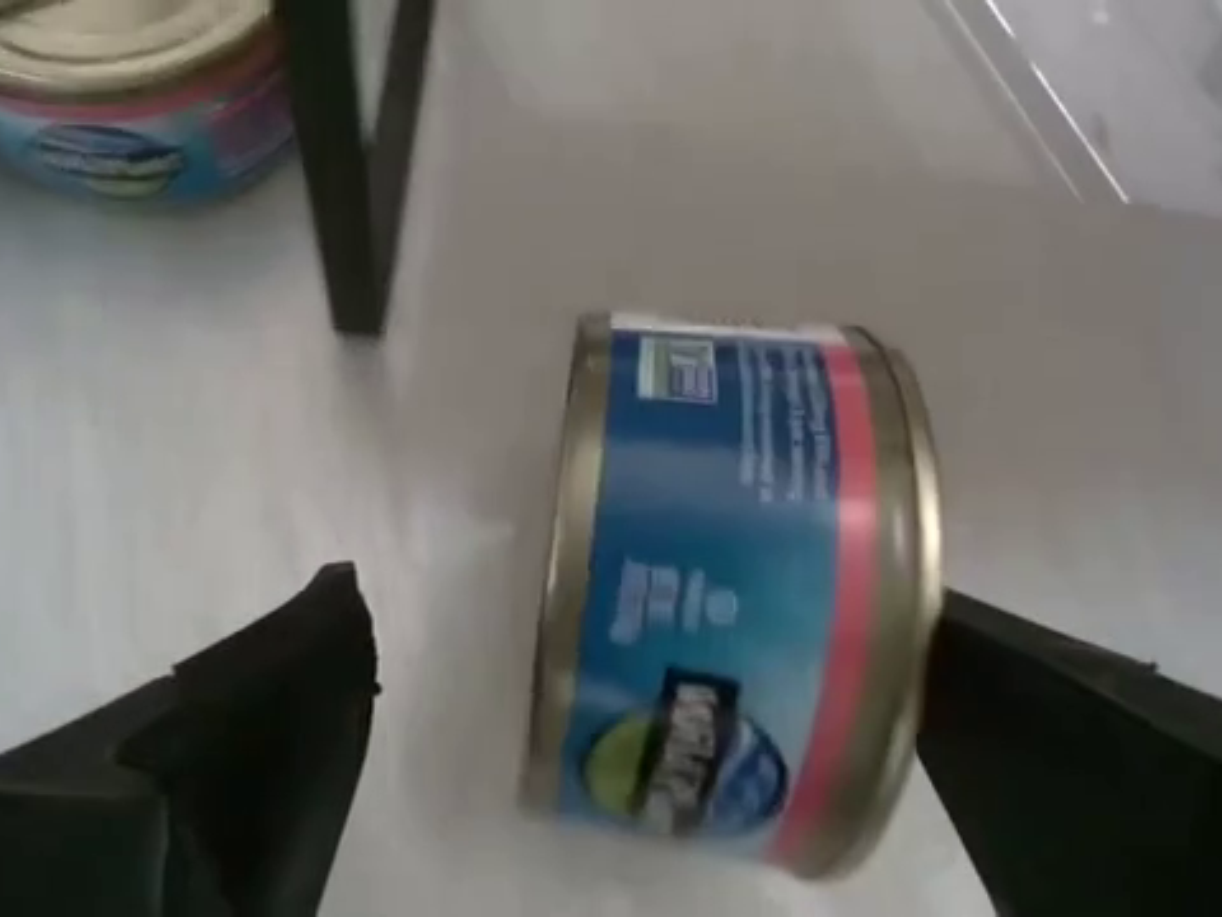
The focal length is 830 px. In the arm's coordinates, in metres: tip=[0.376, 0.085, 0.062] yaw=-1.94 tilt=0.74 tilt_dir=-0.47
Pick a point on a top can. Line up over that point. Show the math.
Top can: pixel (44, 47)
Going straight down, the gripper lands at: (642, 606)
Error right in the image ≈ -0.104 m
Error up in the image ≈ 0.100 m
Image right, in the arm's axes = (cos(yaw), sin(yaw)) = (cos(-1.94), sin(-1.94)) = (-0.361, -0.933)
Image up, in the arm's axes = (-sin(yaw), cos(yaw)) = (0.933, -0.361)
Move = error right × image right + error up × image up = -0.104 × (-0.361, -0.933) + 0.100 × (0.933, -0.361) = (0.131, 0.061) m
New position = tip + move = (0.376, 0.085) + (0.131, 0.061) = (0.507, 0.146) m
Length of the move = √(0.131² + 0.061²) = 0.145 m
Already lined up (within 0.02 m)? 0.145 ≥ 0.02, so no
